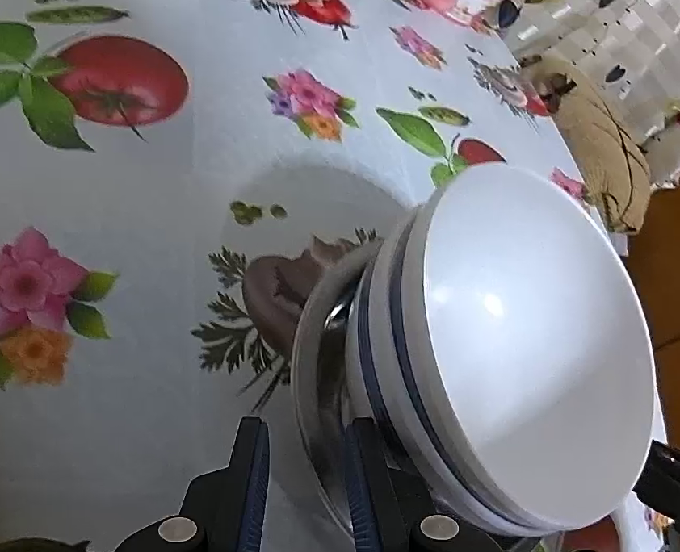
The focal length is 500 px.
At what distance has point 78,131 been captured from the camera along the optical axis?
18.0cm

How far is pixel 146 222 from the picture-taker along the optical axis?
0.179 meters

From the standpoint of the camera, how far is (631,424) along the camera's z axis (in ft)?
0.461

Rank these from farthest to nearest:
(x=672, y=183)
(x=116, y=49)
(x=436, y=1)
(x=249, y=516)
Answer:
(x=672, y=183), (x=436, y=1), (x=116, y=49), (x=249, y=516)

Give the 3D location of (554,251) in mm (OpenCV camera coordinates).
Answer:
(77, -10, 167)

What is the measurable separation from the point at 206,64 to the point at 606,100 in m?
0.761

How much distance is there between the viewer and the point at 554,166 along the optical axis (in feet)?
1.318

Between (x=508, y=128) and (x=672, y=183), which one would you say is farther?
(x=672, y=183)

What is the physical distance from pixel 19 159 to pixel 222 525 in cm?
16.0

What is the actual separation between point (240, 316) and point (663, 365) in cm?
101.1

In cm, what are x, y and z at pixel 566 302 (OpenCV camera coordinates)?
(8.3, 0.8, 16.8)

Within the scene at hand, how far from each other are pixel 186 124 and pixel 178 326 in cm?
9.8

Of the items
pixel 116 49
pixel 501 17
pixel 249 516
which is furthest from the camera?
pixel 501 17

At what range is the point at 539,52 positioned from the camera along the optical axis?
0.672 meters

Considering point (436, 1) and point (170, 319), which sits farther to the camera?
point (436, 1)

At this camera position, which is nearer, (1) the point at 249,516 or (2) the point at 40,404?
(1) the point at 249,516

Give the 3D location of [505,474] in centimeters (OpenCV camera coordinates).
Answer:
(4.0, 4.6, 10.7)

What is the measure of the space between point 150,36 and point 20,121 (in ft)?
0.302

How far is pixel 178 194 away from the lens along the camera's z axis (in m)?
0.192

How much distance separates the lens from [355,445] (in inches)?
4.16

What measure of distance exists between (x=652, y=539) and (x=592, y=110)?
0.581 meters

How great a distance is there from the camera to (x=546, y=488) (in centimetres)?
11.2

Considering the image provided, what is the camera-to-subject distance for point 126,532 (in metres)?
0.126
